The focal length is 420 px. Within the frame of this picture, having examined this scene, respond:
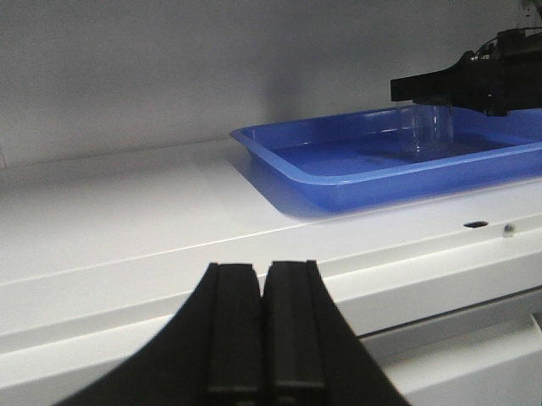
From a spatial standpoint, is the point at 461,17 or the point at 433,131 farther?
the point at 461,17

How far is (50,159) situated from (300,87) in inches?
14.86

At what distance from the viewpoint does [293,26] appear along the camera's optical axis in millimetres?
625

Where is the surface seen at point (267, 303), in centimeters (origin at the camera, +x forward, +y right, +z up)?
(9.4, 0.1, -2.7)

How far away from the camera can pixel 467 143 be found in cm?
48.1

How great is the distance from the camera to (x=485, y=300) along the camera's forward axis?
24.9 centimetres

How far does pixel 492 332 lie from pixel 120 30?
21.13 inches

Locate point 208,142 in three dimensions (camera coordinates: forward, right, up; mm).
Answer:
(620, -78, 62)

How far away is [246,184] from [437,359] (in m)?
0.22

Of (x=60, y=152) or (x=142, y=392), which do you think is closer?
(x=142, y=392)

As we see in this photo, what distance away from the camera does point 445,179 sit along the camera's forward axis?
0.32 meters

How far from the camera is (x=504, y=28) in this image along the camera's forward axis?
72.9cm

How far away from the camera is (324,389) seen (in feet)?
0.23

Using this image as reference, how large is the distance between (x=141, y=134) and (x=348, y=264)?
0.44 m

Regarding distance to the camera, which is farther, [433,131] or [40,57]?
[40,57]

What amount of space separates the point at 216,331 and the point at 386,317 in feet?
0.56

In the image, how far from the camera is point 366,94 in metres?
0.69

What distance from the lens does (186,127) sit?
2.036ft

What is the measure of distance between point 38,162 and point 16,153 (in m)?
0.03

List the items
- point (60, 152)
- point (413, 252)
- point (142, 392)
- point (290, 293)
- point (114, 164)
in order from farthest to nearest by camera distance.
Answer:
point (60, 152) > point (114, 164) > point (413, 252) > point (290, 293) > point (142, 392)

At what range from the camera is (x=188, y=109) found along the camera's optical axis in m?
0.61

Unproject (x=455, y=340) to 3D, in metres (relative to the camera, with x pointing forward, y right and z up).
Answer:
(0.253, 0.116, -0.094)

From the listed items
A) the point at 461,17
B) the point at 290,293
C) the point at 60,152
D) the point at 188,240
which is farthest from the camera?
the point at 461,17
